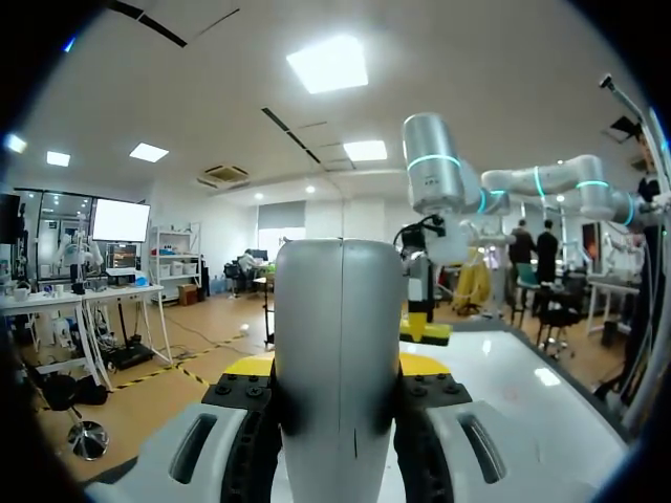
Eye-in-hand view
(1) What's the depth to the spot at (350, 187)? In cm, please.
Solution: 462.6 centimeters.
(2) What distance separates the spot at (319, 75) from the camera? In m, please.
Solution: 1.418 meters.
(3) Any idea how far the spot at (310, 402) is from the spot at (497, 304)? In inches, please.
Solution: 96.8 inches.
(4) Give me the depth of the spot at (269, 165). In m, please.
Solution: 3.575 meters.
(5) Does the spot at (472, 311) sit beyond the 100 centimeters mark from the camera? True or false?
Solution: True.
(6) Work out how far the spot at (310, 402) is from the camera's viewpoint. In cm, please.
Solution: 6.9 centimeters.
